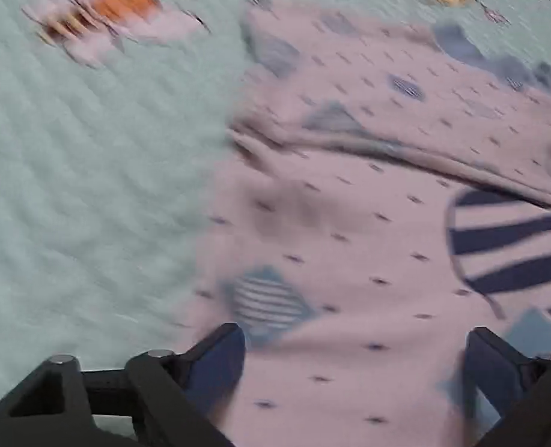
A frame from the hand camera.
The depth at the surface at x=38, y=275 is 0.146 m.
The surface at x=236, y=426 lies at roughly 0.126 m from the camera.
The picture puts the surface at x=249, y=227 at a depth of 0.166 m.
In this image, the depth of the surface at x=316, y=396 is roughly 0.135 m.
